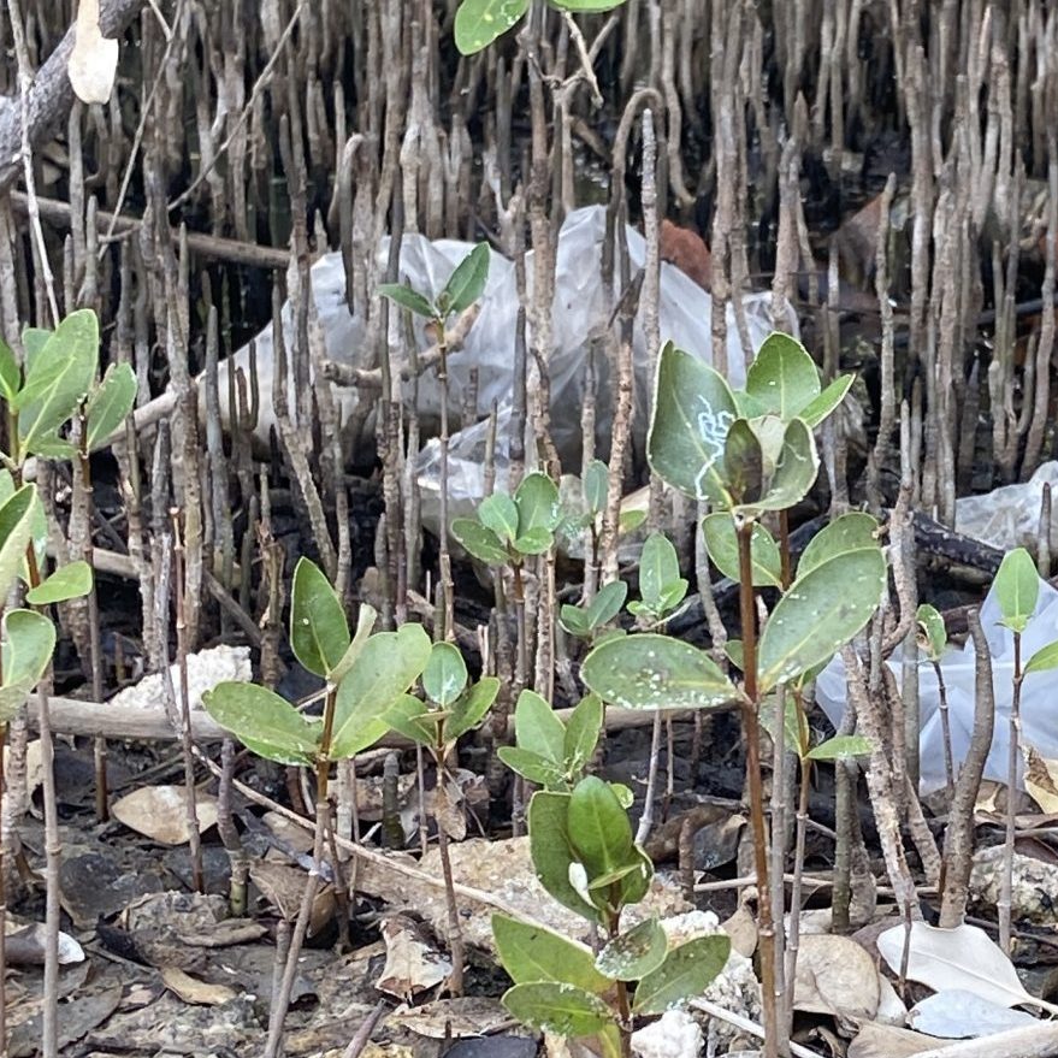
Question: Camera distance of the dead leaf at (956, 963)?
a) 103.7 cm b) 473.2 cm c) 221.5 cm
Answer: a

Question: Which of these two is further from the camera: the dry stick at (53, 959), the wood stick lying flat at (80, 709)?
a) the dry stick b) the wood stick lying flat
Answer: b

